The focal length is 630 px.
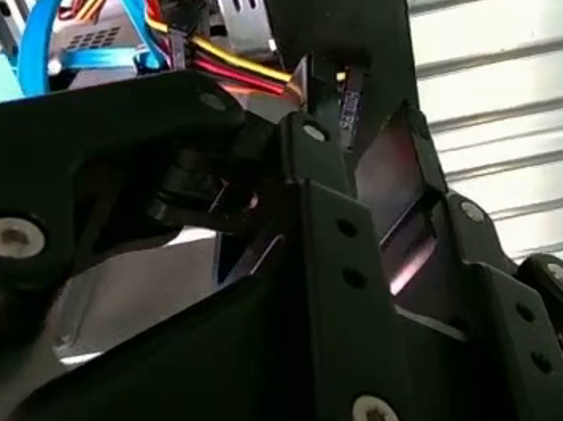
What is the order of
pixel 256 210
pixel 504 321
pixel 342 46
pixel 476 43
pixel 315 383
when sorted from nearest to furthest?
pixel 315 383, pixel 504 321, pixel 256 210, pixel 342 46, pixel 476 43

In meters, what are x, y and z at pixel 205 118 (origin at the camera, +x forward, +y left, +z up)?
(0.106, 0.013, 0.016)

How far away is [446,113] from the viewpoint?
0.384 metres

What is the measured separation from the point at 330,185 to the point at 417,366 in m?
0.035

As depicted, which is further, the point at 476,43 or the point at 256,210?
the point at 476,43

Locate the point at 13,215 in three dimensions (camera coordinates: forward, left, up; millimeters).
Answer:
(73, 31, 0)

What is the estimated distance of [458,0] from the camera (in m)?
0.340

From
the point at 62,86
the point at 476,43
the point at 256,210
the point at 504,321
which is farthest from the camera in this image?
the point at 476,43

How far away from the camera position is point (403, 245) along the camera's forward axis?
0.429 feet

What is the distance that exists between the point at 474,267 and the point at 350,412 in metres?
0.046

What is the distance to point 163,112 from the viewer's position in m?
0.102

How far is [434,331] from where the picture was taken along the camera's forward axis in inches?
3.71

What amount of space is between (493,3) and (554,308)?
274 mm

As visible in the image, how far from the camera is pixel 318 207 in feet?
0.312

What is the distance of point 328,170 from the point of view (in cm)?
11.4

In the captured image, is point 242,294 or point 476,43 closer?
point 242,294

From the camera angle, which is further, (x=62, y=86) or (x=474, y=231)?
(x=62, y=86)

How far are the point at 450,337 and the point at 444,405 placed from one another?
0.013 meters

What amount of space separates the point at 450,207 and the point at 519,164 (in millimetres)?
310

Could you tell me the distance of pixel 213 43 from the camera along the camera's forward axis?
0.167 meters

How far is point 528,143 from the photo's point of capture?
39.7cm

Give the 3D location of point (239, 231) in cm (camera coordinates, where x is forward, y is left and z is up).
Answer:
(11.4, 0.7, -0.4)

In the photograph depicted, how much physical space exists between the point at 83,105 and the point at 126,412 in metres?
0.049
